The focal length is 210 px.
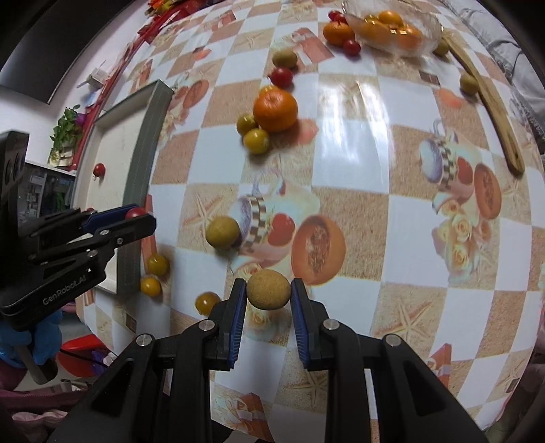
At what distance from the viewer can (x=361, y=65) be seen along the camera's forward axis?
0.153 meters

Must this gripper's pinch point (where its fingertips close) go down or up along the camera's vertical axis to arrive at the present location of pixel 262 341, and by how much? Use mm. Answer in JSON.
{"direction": "down", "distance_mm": 56}

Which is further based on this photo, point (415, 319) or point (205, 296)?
point (205, 296)

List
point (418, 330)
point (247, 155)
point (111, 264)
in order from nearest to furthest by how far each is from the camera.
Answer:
point (418, 330) → point (247, 155) → point (111, 264)

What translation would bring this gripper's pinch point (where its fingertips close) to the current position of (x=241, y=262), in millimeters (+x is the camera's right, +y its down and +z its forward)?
(-23, -11, 45)

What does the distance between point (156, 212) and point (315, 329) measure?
0.212m

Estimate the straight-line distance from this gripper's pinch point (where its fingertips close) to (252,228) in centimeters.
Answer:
6.1

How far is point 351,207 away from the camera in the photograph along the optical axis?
149 millimetres

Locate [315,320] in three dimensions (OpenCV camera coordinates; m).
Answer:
(0.019, 0.035, 0.077)

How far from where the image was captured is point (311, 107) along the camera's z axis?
6.57 inches

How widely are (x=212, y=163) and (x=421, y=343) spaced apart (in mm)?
249

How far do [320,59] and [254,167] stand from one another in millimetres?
151

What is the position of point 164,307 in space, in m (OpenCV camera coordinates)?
(-0.113, 0.082, 0.199)

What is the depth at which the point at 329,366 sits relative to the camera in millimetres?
61

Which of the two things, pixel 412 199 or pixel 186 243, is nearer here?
pixel 412 199

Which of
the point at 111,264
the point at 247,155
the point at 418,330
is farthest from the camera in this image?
the point at 111,264

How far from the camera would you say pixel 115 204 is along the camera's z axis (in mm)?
240

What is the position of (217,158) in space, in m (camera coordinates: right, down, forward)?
(-0.049, -0.073, 0.193)

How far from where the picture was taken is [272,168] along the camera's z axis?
0.173 m

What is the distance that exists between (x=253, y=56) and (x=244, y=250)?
24.3 centimetres

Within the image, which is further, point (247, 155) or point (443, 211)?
point (247, 155)

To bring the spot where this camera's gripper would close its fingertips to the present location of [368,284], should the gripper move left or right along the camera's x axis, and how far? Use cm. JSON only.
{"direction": "right", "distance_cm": 7.3}

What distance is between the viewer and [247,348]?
0.164 metres

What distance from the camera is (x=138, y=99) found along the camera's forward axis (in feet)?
0.780

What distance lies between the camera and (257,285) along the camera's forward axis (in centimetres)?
11.1

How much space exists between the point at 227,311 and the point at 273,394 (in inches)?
5.30

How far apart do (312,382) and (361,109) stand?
242 millimetres
